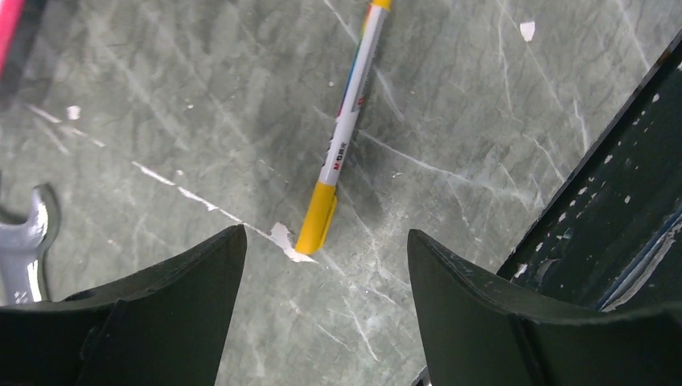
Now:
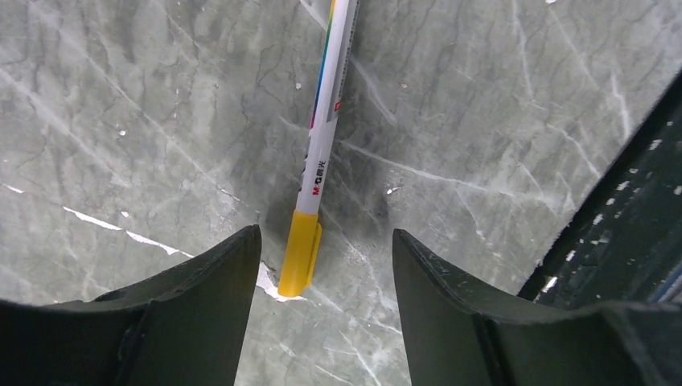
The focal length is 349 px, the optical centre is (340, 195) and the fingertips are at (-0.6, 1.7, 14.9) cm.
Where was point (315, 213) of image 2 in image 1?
[333, 185]
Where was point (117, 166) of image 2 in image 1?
[181, 132]
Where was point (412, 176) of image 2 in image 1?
[413, 165]
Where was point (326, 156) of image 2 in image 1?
[348, 139]
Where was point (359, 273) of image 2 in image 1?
[363, 243]
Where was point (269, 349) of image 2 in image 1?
[280, 304]
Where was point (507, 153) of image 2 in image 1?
[490, 154]
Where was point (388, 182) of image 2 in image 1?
[393, 167]
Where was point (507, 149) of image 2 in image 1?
[490, 150]
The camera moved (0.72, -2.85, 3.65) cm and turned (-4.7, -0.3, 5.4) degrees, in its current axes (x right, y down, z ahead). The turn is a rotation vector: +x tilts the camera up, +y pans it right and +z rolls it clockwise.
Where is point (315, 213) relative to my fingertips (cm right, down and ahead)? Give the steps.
Match in image 1: (333, 185)
Lens distortion: small
With the camera's turn undone = (333, 185) rotated by (4.7, 0.3, -5.4) degrees = (333, 157)
Parallax in y = 157 − 213 = -56 px
Pixels from centre = 157 − 195 = -38 px
Depth = (focal length × move down − pixels from centre × move ahead) / parallax = (349 × (-2.85) − (-38) × 3.65) / (-56) = (-994.65 − (-138.7)) / (-56) = -855.95 / (-56) = 15.3 cm
Right of the camera = (x − centre x) × depth / focal length = (315 − 340) × 15.3 / 349 = -1.1 cm
Down from the camera = (y − centre y) × depth / focal length = (213 − 195) × 15.3 / 349 = 0.8 cm
Offset = (right, down, depth) − fingertips = (-1.1, 0.8, 15.3) − (-0.6, 1.7, 14.9) = (-0.5, -0.9, 0.4) cm
If I closed now, would that point be between the fingertips? maybe
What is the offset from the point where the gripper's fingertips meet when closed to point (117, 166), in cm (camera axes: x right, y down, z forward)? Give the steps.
Match in image 1: (181, 132)
Lens distortion: small
With the camera's turn undone = (181, 132) rotated by (4.7, 0.3, -5.4) degrees = (174, 118)
Parallax in x = 174 − 117 = 57 px
Pixels from centre = 174 − 340 = -166 px
Depth = (focal length × move right − pixels from centre × move ahead) / parallax = (349 × 0.72 − (-166) × 3.65) / 57 = (251.28 − (-605.9)) / 57 = 857.18 / 57 = 15.0 cm
Right of the camera = (x − centre x) × depth / focal length = (117 − 340) × 15.0 / 349 = -9.6 cm
Down from the camera = (y − centre y) × depth / focal length = (166 − 195) × 15.0 / 349 = -1.2 cm
Offset = (right, down, depth) − fingertips = (-9.6, -1.2, 15.0) − (-0.6, 1.7, 14.9) = (-9.0, -2.9, 0.1) cm
If I closed now, would that point be between the fingertips? no
